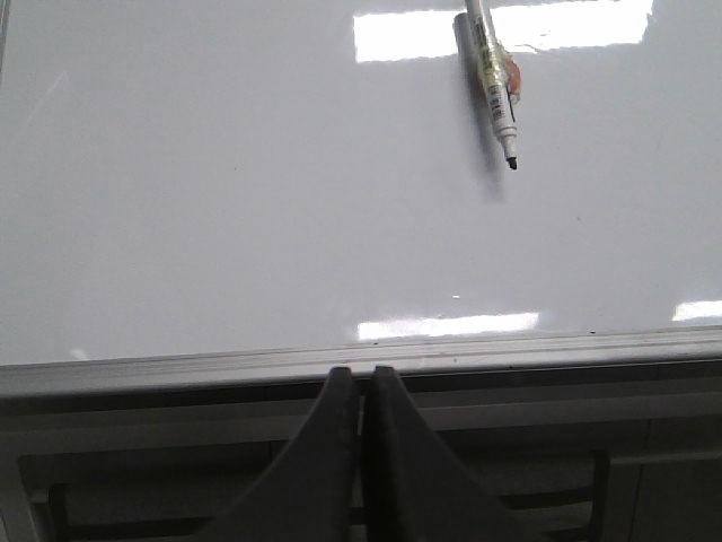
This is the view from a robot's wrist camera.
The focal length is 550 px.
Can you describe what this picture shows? A white marker with a dark tip hangs point-down in front of a glossy white surface with bright reflections, above a metallic edge and a dark area where dark gripper fingers are visible.
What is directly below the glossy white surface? A grey metallic-looking strip runs along beneath the white surface.
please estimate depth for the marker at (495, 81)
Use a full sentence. The camera is separated from the marker at (495, 81) by 35.8 centimeters.
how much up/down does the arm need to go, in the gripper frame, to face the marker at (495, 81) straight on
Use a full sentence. Relative to where the jaws point in the wrist view, the marker at (495, 81) is 4.6 centimeters up.
